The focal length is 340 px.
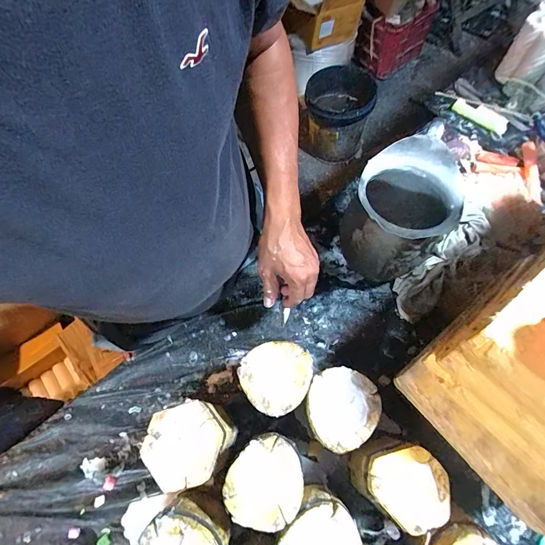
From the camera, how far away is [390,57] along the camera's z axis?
1.668 m

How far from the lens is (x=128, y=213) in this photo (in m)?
0.254

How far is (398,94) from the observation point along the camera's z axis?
5.614ft

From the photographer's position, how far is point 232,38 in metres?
0.239

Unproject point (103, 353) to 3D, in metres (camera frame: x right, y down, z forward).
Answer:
(-0.473, 0.228, 0.957)

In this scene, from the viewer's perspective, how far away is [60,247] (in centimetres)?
23.7

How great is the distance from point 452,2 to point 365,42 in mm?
513

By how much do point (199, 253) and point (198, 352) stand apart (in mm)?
307

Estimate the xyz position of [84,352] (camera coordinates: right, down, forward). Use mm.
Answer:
(-600, 255, 1089)

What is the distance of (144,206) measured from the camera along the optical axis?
10.23 inches

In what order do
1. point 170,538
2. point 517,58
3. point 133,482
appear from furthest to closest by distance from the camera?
point 517,58 > point 133,482 > point 170,538

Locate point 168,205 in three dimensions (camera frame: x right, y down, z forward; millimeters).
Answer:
(-84, -54, 274)

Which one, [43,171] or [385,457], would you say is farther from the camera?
[385,457]

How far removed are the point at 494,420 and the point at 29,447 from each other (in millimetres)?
651

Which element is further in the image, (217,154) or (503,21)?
(503,21)

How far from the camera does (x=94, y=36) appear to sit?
17.3cm

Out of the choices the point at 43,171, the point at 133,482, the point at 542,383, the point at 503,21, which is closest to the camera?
the point at 43,171

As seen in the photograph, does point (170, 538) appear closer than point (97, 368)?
Yes

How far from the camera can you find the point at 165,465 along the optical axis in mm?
398

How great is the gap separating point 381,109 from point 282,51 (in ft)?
5.009

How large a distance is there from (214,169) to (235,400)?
1.325 ft

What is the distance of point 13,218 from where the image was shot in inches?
8.07

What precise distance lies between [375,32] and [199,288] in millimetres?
1825
